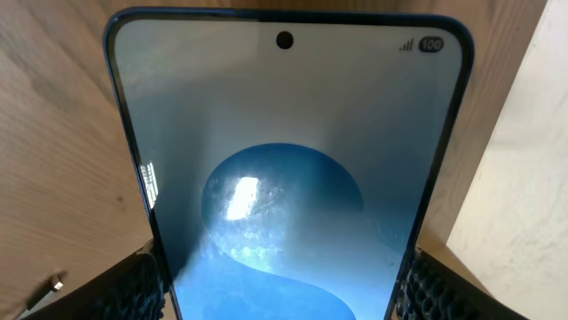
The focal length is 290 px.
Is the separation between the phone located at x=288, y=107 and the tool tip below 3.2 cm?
No
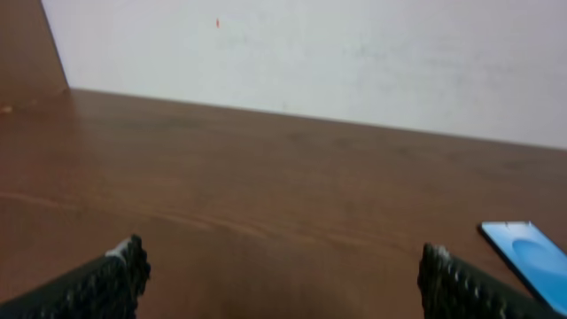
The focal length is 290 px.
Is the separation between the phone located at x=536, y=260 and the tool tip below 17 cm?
No
